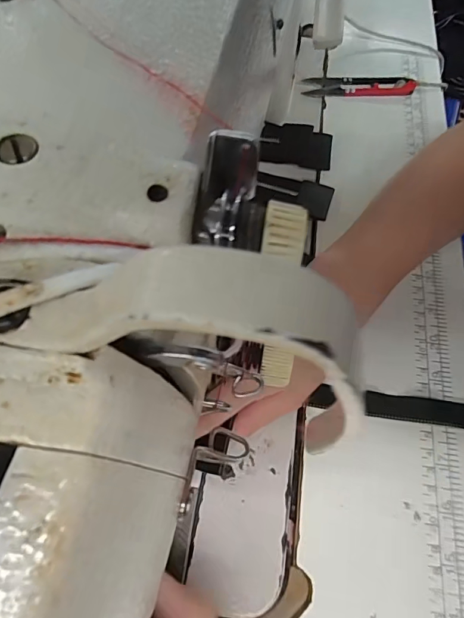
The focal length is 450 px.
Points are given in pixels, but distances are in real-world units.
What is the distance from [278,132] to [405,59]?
176 millimetres

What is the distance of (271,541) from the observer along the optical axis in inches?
10.18

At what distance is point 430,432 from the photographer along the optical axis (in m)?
0.276

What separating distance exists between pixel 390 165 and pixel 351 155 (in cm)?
3.4

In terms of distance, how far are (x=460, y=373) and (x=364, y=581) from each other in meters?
0.134

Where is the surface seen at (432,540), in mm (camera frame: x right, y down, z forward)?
(112, 127, 256)

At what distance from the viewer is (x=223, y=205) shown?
89 millimetres

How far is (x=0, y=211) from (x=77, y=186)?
0.043 feet

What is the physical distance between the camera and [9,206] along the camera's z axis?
79mm

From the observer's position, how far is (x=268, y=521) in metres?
0.261

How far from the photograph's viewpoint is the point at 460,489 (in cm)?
26.6

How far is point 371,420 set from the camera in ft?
0.909

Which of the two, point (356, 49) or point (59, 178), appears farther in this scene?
point (356, 49)

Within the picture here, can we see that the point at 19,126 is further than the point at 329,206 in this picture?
No

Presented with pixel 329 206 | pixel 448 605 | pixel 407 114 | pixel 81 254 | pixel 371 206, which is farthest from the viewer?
pixel 407 114

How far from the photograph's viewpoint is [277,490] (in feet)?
0.872

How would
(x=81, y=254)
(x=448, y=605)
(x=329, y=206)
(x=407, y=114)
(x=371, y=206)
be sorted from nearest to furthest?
(x=81, y=254)
(x=448, y=605)
(x=371, y=206)
(x=329, y=206)
(x=407, y=114)

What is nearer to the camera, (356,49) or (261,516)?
(261,516)

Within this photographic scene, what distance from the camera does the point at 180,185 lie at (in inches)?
3.27

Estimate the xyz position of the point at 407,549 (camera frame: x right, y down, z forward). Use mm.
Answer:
(97, 130, 255)

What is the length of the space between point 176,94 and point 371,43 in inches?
16.18

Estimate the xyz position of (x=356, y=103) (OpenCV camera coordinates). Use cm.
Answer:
(11.4, -18.8, 38.0)

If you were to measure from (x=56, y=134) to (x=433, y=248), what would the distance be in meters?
0.271
